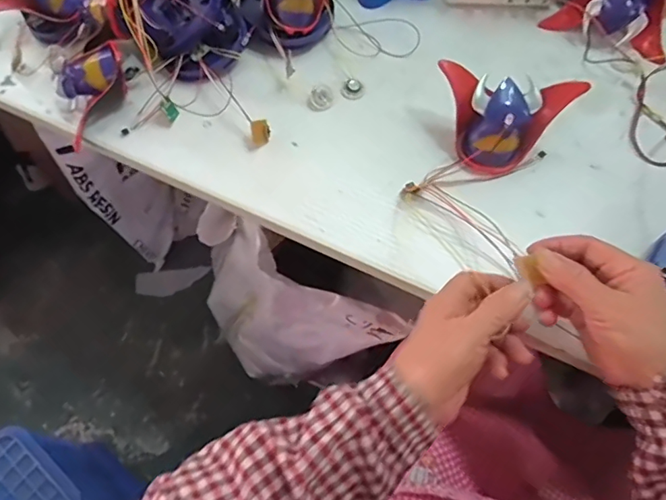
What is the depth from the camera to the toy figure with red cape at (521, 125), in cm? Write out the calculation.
Edge pixels: (449, 84), (591, 85)
Physical size across the view ≈ 13.7 cm
Size in pixels = √((591 − 449)² + (85 − 84)²) = 142 px
Focal length ≈ 510 px
Depth = focal length × physical size ÷ size in pixels = 510 × 13.7 ÷ 142 = 49.2 cm
